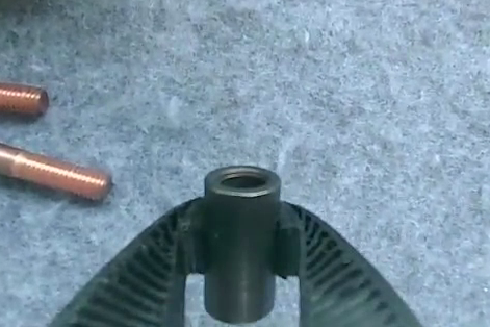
Would the black sleeve seen at x=240, y=279 go between two walls 3cm apart? (Y/N)
Y
From this vantage point, how far off is the black sleeve seen at x=240, y=279, in centimetres?
11.8cm
Let me know the length of the black sleeve seen at x=240, y=279. Measure in centimetres.
4.0cm
